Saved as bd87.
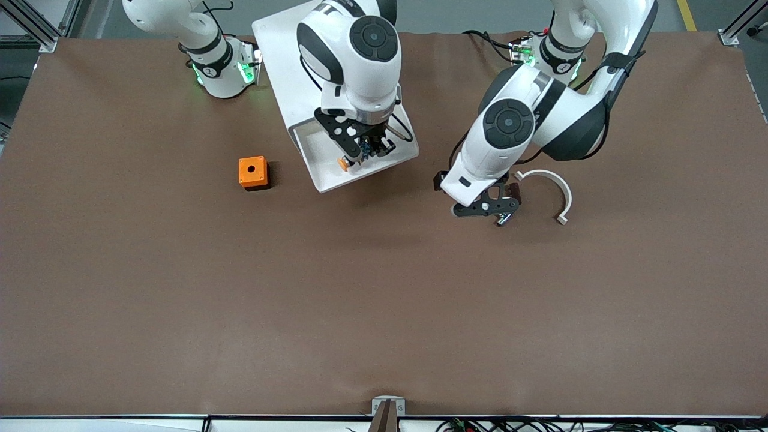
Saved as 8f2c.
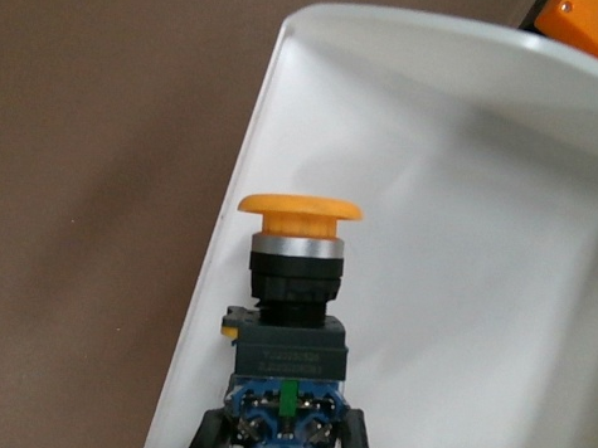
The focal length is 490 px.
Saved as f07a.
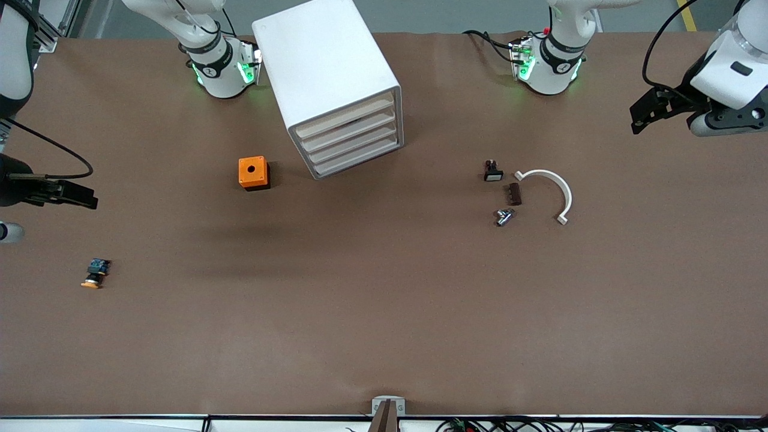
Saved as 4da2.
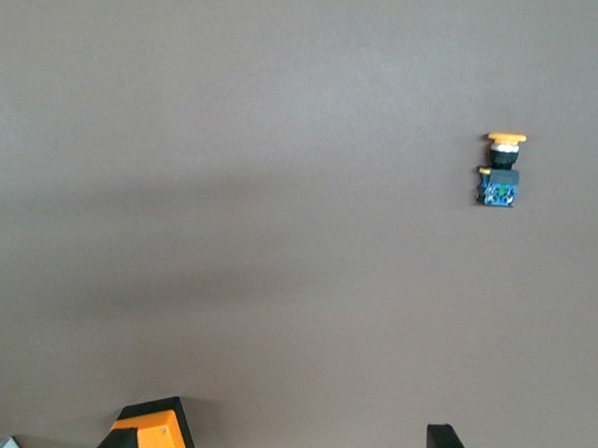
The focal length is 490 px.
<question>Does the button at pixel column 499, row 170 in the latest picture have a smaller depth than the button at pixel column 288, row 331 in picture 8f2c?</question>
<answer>Nope.</answer>
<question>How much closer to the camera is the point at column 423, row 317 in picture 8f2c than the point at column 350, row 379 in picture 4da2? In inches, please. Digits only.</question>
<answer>14.9</answer>
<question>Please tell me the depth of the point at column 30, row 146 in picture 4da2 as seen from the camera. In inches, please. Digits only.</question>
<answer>20.7</answer>
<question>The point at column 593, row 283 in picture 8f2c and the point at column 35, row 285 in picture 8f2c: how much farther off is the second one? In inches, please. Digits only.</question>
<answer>7.1</answer>
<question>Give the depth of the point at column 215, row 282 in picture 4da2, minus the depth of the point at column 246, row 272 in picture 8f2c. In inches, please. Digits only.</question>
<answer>14.4</answer>
